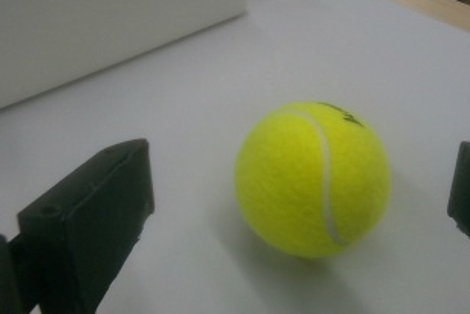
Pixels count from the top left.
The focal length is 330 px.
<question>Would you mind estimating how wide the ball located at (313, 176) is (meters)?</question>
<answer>I'd put it at 0.061 meters.</answer>
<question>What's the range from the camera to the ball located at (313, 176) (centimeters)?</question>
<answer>Close to 11.7 centimeters.</answer>
